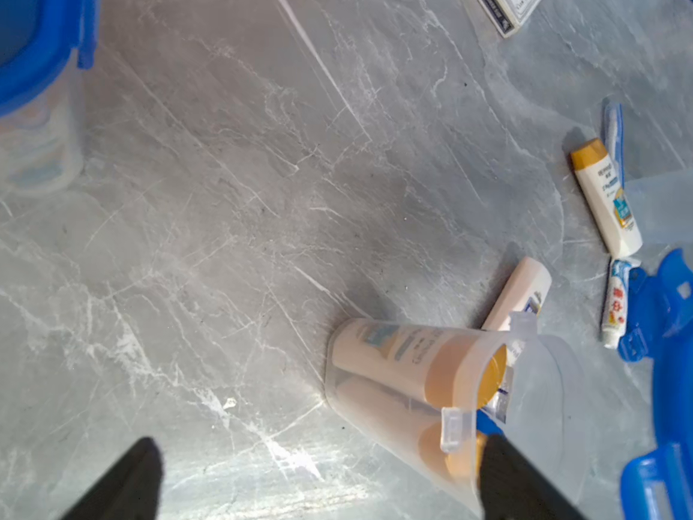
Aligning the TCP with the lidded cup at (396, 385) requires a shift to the right.
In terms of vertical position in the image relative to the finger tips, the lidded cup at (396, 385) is further up.
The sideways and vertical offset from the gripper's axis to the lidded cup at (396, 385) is 3.8 cm right and 7.4 cm down.
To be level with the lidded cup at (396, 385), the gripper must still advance 8.9 cm.
